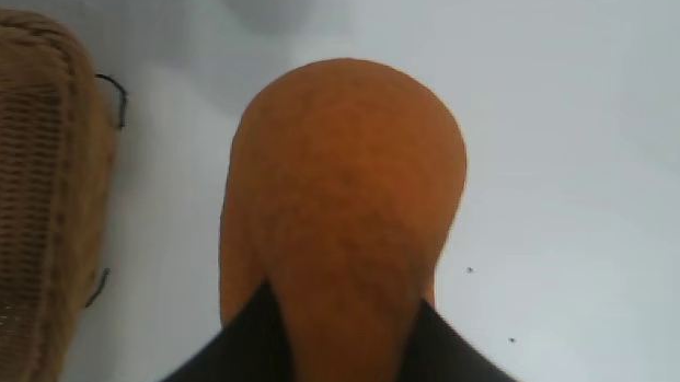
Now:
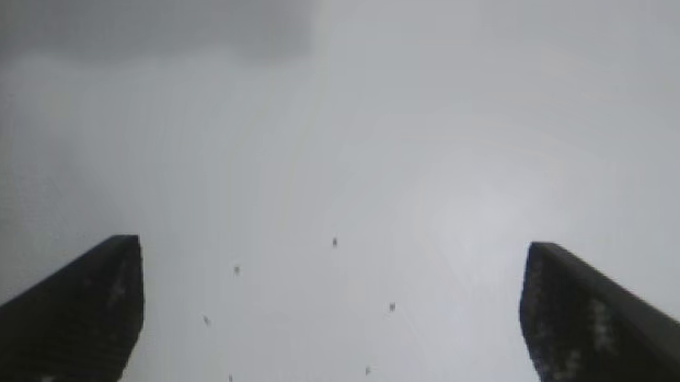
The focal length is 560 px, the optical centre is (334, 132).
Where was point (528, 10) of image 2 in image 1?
[648, 104]
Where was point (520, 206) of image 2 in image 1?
[627, 266]
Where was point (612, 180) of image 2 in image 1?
out of view
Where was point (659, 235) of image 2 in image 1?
out of view
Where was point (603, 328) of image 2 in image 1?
on the gripper
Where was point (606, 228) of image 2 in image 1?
out of view
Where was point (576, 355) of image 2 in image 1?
on the gripper
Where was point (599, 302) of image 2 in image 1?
on the gripper
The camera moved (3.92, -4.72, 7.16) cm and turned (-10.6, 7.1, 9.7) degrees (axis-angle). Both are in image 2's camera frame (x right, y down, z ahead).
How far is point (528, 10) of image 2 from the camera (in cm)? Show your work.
Match in image 1: (648, 104)
Lens distortion: small
With the camera's turn undone = (648, 104) rotated by (10.6, -7.1, -9.7) degrees = (554, -43)
Disparity in y = -43 - 10 = -53 px
Pixels from centre = -43 - 132 = -175 px
Depth = (focal length * move down - pixels from centre * move ahead) / disparity = (560 * (-4.72) - (-175) * 7.16) / (-53) = (-2643.2 - (-1253)) / (-53) = -1390.2 / (-53) = 26.2 cm
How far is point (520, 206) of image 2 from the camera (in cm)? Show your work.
Match in image 1: (627, 266)
Lens distortion: small
With the camera's turn undone = (627, 266) rotated by (10.6, -7.1, -9.7) degrees = (548, 114)
Disparity in y = 114 - 206 = -92 px
Pixels from centre = 114 - 132 = -18 px
Depth = (focal length * move down - pixels from centre * move ahead) / disparity = (560 * (-4.72) - (-18) * 7.16) / (-92) = (-2643.2 - (-128.88)) / (-92) = -2514.32 / (-92) = 27.3 cm
